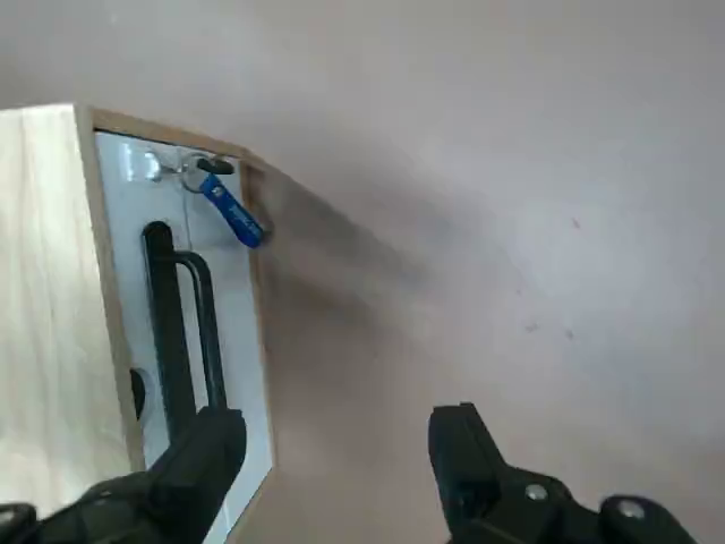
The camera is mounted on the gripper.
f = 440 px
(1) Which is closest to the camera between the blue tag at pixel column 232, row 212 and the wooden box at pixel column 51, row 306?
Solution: wooden box
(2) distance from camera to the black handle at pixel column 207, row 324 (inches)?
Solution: 11.4
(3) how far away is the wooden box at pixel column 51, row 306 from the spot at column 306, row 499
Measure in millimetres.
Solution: 351
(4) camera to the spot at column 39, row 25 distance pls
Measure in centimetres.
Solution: 44.7
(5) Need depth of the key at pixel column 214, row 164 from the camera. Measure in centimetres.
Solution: 33.2
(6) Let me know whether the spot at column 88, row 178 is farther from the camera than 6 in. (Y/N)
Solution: Y.
